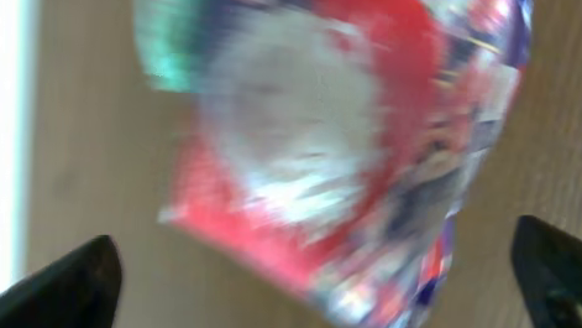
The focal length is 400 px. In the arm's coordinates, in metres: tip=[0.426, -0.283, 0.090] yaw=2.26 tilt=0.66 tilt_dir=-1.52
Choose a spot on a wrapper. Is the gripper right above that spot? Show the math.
Wrapper: at (321, 192)
Where the gripper would land: (366, 222)
Gap right in the picture ≈ -0.016 m
Gap up in the picture ≈ 0.008 m
Picture right, in the arm's axes = (cos(yaw), sin(yaw)) = (cos(2.26), sin(2.26)) = (-0.636, 0.772)
Picture up, in the arm's axes = (-sin(yaw), cos(yaw)) = (-0.772, -0.636)
Move = gap right × picture right + gap up × picture up = -0.016 × (-0.636, 0.772) + 0.008 × (-0.772, -0.636) = (0.004, -0.017) m
New position = tip + move = (0.426, -0.283) + (0.004, -0.017) = (0.430, -0.300) m
Length of the move = √(0.004² + (-0.017)²) = 0.017 m
Lined up (within 0.02 m)? 0.017 < 0.02, so yes
